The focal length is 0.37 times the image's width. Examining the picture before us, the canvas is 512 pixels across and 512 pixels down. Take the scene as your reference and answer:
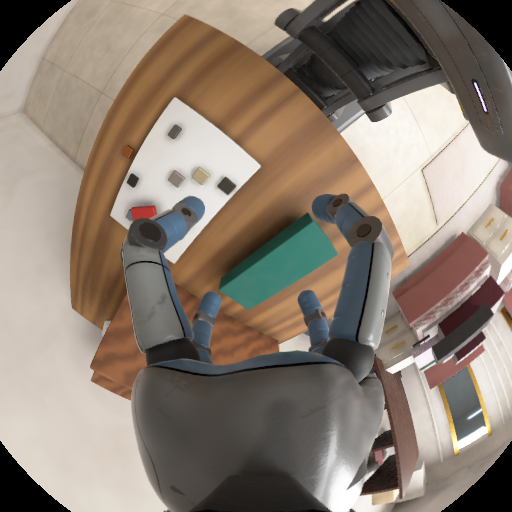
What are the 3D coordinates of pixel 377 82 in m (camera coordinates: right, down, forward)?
(0.286, -0.408, 0.245)

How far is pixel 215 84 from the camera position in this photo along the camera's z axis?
162 millimetres

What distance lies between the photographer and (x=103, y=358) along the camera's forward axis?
0.171 meters

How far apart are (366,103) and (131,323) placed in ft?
1.738

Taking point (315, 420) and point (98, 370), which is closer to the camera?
point (315, 420)

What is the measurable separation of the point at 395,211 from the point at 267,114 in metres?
1.281

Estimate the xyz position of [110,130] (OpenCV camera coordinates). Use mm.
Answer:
(-217, -187, 180)

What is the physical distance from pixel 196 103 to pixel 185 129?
3.8 centimetres

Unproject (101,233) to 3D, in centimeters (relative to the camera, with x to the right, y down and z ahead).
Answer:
(-30.3, -4.4, 28.5)

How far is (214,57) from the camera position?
0.137 m

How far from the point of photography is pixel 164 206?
252 millimetres

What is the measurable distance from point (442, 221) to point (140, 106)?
6.393 ft

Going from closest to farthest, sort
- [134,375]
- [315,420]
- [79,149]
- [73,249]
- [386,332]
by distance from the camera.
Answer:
[315,420] → [134,375] → [73,249] → [79,149] → [386,332]

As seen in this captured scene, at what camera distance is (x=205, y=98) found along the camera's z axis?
173 millimetres

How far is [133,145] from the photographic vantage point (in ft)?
0.658

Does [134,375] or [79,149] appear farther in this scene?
[79,149]

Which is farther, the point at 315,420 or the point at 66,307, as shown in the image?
the point at 66,307

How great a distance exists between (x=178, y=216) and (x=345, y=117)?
83.0 cm

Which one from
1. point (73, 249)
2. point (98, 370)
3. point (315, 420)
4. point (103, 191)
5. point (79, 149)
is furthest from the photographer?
point (79, 149)

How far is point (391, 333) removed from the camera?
1.604m

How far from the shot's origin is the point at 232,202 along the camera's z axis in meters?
0.259

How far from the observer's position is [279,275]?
0.278m

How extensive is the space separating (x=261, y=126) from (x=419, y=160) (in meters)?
1.313
